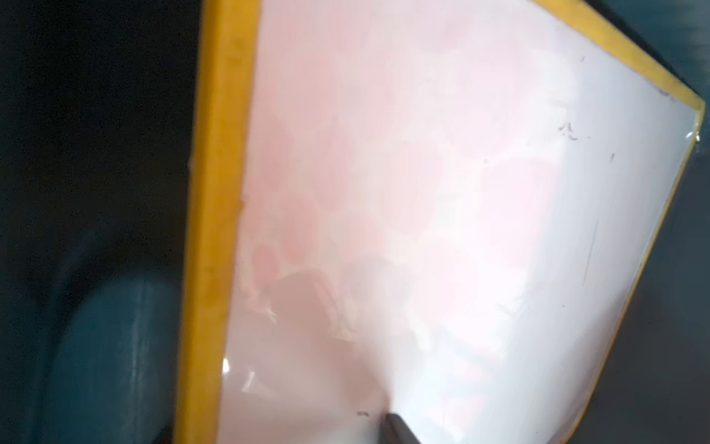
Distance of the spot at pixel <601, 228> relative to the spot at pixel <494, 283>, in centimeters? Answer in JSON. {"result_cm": 7.7}
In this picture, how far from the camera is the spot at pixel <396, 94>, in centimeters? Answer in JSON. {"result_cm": 6.8}
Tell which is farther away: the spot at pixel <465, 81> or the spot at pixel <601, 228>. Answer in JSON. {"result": "spot at pixel <601, 228>"}
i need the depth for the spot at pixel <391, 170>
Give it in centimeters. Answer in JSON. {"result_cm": 7.4}
